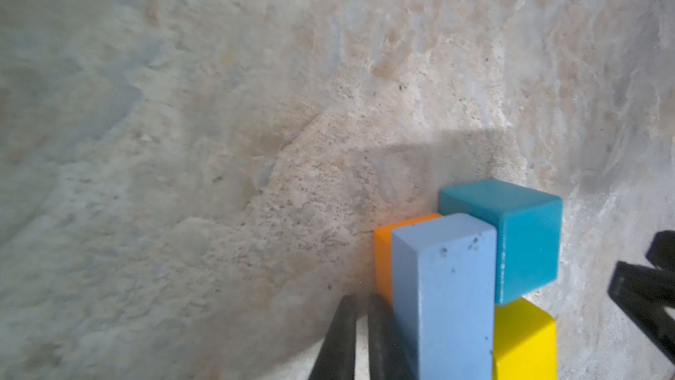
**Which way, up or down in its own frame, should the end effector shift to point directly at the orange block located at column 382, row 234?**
Up

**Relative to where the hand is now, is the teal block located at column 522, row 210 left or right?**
Right

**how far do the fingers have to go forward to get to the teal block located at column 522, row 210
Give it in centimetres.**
0.6 cm

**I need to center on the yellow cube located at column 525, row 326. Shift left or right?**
Right

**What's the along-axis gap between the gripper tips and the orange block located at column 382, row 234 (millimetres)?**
10 mm

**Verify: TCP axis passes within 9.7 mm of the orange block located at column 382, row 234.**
No

